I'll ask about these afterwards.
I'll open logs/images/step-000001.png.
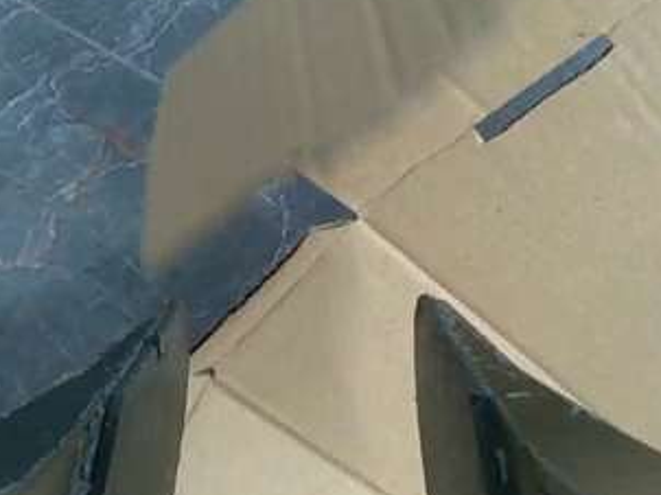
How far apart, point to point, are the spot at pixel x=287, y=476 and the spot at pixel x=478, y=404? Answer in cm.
10

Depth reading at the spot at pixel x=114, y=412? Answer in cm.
10

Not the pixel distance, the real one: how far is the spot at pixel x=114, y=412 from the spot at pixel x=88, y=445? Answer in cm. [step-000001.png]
1

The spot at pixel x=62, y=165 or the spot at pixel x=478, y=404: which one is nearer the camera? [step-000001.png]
spot at pixel x=478, y=404

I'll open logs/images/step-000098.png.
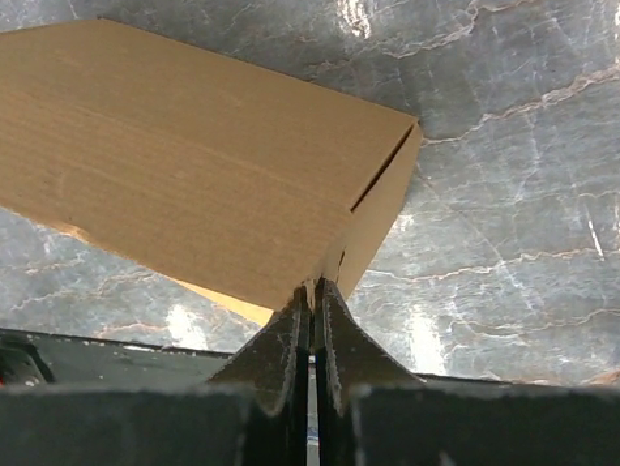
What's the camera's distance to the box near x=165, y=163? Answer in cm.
16

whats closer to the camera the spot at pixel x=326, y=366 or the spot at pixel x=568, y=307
spot at pixel x=326, y=366

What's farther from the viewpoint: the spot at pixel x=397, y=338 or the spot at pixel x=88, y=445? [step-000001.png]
spot at pixel x=397, y=338

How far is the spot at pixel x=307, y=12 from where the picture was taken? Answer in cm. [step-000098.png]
22

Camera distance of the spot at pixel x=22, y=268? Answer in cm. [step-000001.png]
20

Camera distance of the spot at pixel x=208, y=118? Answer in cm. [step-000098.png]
18

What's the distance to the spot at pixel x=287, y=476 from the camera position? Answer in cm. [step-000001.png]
20

